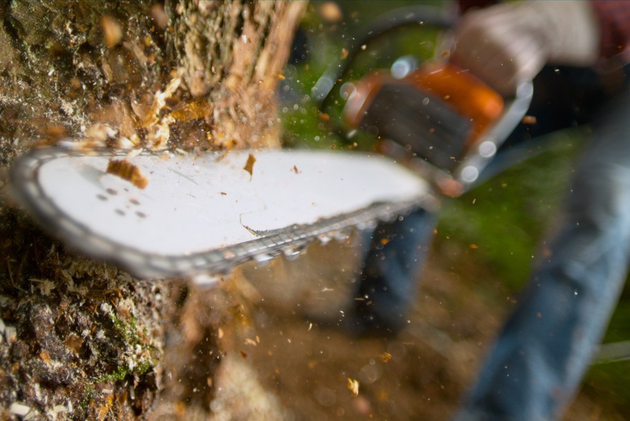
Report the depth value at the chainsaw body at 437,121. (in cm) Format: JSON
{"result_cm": 60.0}
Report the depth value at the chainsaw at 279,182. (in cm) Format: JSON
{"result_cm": 51.3}
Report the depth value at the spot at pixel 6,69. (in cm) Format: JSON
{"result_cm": 42.2}
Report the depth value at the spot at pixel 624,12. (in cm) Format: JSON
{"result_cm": 66.4}
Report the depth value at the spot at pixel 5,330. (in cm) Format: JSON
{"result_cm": 38.8}
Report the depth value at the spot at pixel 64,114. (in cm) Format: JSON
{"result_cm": 45.1}
